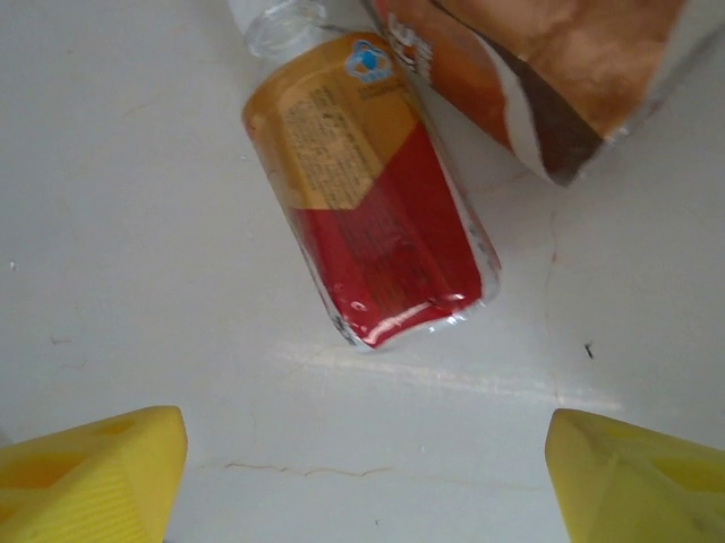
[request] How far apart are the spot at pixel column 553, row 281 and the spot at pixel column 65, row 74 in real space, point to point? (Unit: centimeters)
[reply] 25.7 cm
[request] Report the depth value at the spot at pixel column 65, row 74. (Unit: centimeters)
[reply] 22.7 cm
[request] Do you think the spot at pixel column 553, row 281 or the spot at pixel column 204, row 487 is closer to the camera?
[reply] The spot at pixel column 553, row 281
